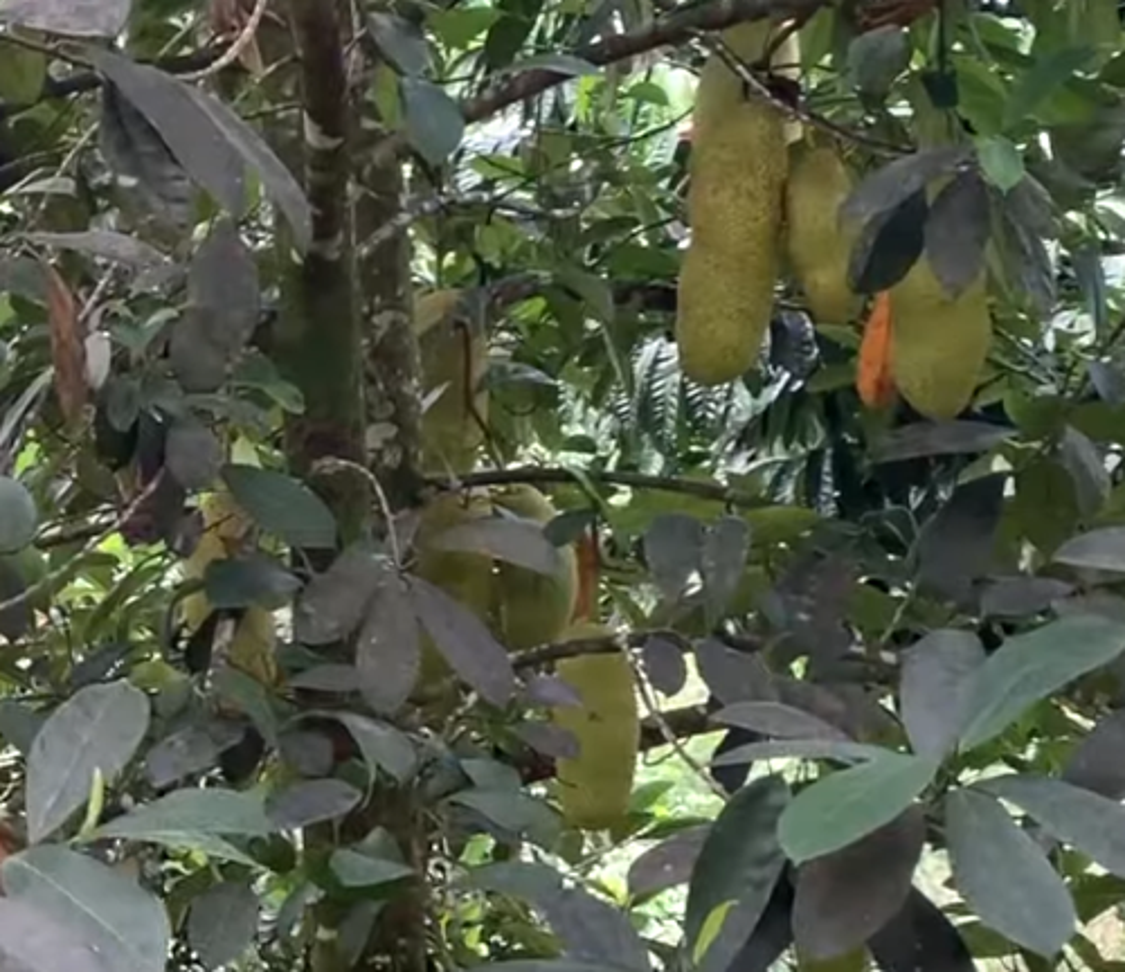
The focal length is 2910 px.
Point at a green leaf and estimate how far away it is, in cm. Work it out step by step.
Position in the image: (192, 817)
Opposite edges: (95, 831), (264, 808)
Size in pixels = √((264 − 95)² + (831 − 808)²) = 171 px
Actual size ≈ 13.0 cm
Depth = focal length × actual size ÷ size in pixels = 2910 × 13.0 ÷ 171 = 221.2 cm
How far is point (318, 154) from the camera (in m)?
3.000
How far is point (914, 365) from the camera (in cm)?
307.8
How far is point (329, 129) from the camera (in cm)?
297.5
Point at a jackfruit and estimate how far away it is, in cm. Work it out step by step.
Position in the image: (730, 217)
Opposite edges: (721, 383), (743, 28)
Size in pixels = √((743 − 721)² + (383 − 28)²) = 356 px
Actual size ≈ 39.0 cm
Depth = focal length × actual size ÷ size in pixels = 2910 × 39.0 ÷ 356 = 318.8 cm
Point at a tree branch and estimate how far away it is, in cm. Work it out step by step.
Position in the image: (606, 480)
Opposite edges: (430, 480), (768, 502)
Size in pixels = √((768 − 430)² + (502 − 480)²) = 339 px
Actual size ≈ 38.8 cm
Depth = focal length × actual size ÷ size in pixels = 2910 × 38.8 ÷ 339 = 333.1 cm
